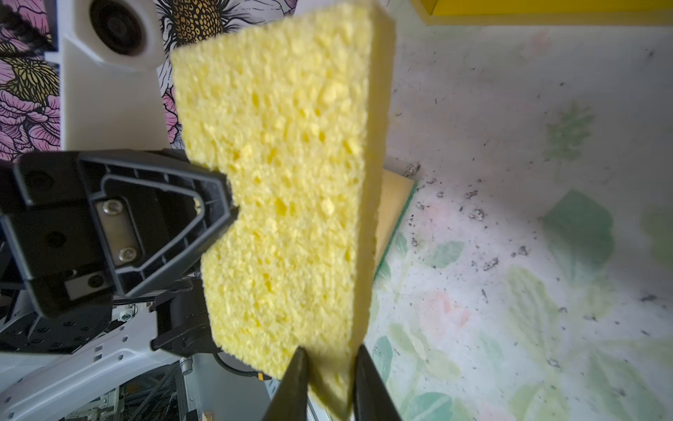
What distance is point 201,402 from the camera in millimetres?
602

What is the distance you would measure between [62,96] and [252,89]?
0.108m

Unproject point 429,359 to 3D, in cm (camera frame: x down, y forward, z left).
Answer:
(11.0, 20.4, -8.6)

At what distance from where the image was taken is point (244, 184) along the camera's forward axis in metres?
0.084

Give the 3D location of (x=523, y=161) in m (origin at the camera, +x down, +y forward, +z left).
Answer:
(-0.041, 0.167, -0.137)

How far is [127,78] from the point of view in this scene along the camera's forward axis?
4.78 inches

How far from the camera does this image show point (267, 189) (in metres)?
0.078

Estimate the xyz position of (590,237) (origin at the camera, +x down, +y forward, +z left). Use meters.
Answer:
(0.008, 0.141, -0.156)

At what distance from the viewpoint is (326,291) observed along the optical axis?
7.6cm

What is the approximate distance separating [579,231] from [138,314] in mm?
431

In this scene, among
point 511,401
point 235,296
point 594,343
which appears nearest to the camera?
point 235,296

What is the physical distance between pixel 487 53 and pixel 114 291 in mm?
291

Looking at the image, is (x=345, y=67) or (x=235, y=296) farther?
(x=235, y=296)

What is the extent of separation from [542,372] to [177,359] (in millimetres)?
343

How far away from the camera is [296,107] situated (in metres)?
0.064

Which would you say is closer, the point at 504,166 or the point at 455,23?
the point at 504,166

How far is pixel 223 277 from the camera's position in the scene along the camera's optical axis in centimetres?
10.5

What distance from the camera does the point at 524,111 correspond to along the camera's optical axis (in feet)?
0.555

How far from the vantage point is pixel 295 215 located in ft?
0.247

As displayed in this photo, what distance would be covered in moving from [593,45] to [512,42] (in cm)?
4.7

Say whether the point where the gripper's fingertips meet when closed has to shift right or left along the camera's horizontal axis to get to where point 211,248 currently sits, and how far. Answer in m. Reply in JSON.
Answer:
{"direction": "left", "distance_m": 0.051}

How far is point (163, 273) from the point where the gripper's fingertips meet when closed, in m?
0.077

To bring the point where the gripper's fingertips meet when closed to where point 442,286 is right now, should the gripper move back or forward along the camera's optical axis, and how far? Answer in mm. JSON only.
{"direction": "forward", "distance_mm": 106}

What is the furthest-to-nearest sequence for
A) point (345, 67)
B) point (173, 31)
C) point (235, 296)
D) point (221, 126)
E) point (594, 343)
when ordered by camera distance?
point (173, 31), point (594, 343), point (235, 296), point (221, 126), point (345, 67)

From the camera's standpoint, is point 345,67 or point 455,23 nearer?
point 345,67

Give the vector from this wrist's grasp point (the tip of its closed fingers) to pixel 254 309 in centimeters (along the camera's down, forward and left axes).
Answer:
(-1.7, 0.4, 3.0)
